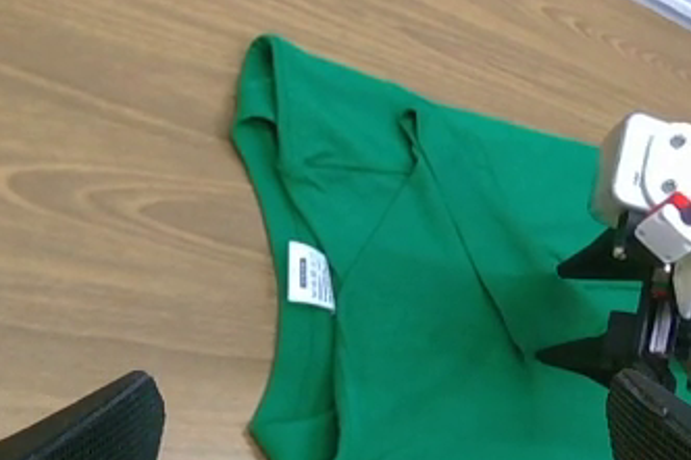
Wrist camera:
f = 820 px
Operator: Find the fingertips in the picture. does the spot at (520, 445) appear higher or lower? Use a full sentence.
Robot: In the picture, the spot at (520, 445) appears lower than the fingertips.
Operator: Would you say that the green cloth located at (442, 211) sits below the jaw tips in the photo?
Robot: No.
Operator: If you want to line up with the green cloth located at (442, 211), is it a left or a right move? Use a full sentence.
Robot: For alignment with the green cloth located at (442, 211), the direction of travel is right.
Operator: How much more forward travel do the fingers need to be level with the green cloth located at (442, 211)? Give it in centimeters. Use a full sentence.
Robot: In the gripper's forward direction, the gap from the tips to the green cloth located at (442, 211) measures 26 cm.
